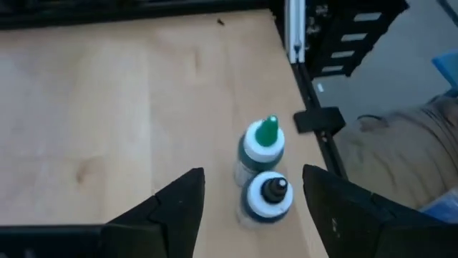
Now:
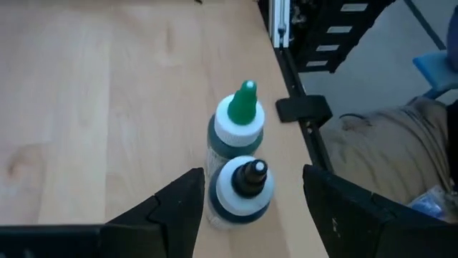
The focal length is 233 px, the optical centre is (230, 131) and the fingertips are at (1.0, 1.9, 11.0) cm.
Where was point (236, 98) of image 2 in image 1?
[262, 126]
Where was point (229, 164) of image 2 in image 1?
[258, 178]
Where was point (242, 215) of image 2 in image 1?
[268, 217]
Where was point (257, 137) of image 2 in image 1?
[279, 154]
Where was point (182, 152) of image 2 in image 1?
[213, 162]
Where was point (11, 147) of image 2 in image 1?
[77, 160]
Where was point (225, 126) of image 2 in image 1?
[253, 147]
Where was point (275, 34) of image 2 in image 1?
[291, 50]
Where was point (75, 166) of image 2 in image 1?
[127, 174]
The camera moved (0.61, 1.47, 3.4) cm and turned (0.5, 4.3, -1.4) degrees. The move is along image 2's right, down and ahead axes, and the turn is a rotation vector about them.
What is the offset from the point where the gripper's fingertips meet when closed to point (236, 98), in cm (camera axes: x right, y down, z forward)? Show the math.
Same point in image 1: (262, 126)
Lens distortion: small
Corrected for the turn = (262, 126) rotated by (-0.5, -4.3, 1.4) degrees = (244, 129)
Disparity in y = 129 − 98 = 31 px
Pixels from centre = 129 − 131 = -2 px
Depth = (focal length × move down − pixels from centre × move ahead) ÷ disparity = (233 × 1.47 − (-2) × 3.4) ÷ 31 = (342.51 − (-6.8)) ÷ 31 = 349.31 ÷ 31 = 11.3 cm
Right of the camera = (x − centre x) × depth ÷ focal length = (236 − 230) × 11.3 ÷ 233 = 0.3 cm
Down from the camera = (y − centre y) × depth ÷ focal length = (98 − 131) × 11.3 ÷ 233 = -1.6 cm
From the fingertips = (right, down, depth) − fingertips = (0.3, -1.6, 11.3) − (1.0, 1.9, 11.0) = (-0.7, -3.5, 0.3) cm
Would closing now pinch that exact spot? no
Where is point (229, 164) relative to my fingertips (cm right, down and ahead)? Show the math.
Same point in image 1: (258, 178)
Lens distortion: small
Corrected for the turn = (258, 178) rotated by (-0.5, -4.3, 1.4) degrees = (239, 180)
Disparity in y = 180 − 164 = 16 px
Pixels from centre = 180 − 131 = 49 px
Depth = (focal length × move down − pixels from centre × move ahead) ÷ disparity = (233 × 1.47 − 49 × 3.4) ÷ 16 = (342.51 − 166.6) ÷ 16 = 175.91 ÷ 16 = 11.0 cm
Right of the camera = (x − centre x) × depth ÷ focal length = (229 − 230) × 11.0 ÷ 233 = 0.0 cm
Down from the camera = (y − centre y) × depth ÷ focal length = (164 − 131) × 11.0 ÷ 233 = 1.6 cm
From the fingertips = (right, down, depth) − fingertips = (0.0, 1.6, 11.0) − (1.0, 1.9, 11.0) = (-1.0, -0.3, 0.0) cm
Would closing now pinch that exact spot? yes
